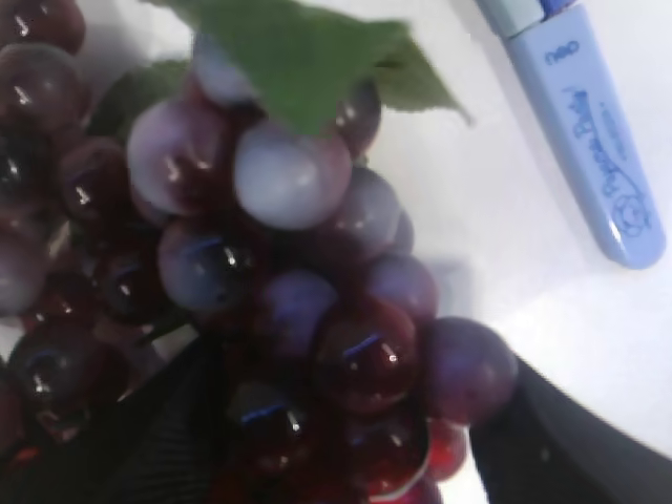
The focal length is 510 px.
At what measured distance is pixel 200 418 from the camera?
9.7 centimetres

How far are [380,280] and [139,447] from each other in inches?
1.75

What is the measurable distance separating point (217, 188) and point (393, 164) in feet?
0.202

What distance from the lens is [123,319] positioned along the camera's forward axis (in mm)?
97

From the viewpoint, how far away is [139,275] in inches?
3.74

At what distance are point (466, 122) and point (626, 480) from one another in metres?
0.088

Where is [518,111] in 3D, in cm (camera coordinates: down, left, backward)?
(-3.1, -4.6, -13.1)

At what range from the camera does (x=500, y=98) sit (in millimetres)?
130

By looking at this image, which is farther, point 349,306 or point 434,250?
point 434,250

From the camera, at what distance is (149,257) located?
96 mm

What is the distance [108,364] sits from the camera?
0.326 feet

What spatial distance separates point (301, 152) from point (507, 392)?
5.2 cm

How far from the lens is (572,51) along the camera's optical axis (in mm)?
121

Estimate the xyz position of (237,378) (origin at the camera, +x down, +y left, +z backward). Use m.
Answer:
(0.025, 0.017, -0.090)

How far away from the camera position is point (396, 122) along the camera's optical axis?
0.130 meters

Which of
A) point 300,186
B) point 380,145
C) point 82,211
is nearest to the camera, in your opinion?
point 300,186

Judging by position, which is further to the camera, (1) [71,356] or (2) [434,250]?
(2) [434,250]

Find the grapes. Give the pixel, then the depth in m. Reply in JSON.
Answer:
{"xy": [316, 263], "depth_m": 0.089}
